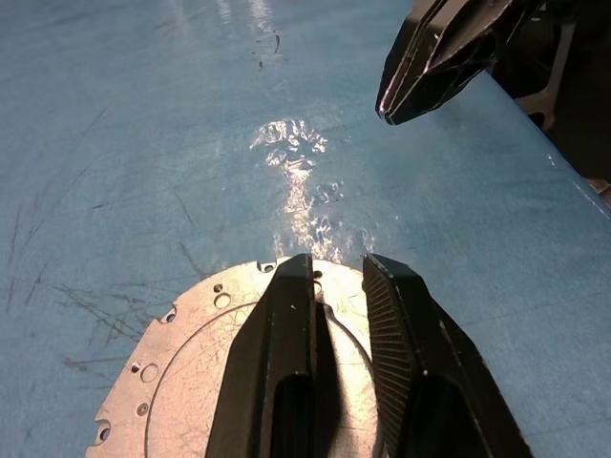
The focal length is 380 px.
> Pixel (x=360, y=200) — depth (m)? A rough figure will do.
0.17
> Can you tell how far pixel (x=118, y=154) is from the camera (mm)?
222
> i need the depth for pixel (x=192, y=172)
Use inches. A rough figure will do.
8
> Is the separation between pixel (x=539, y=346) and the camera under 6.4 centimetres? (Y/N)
N.
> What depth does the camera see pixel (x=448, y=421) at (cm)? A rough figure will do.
6
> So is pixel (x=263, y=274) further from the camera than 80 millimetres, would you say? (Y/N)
Y.
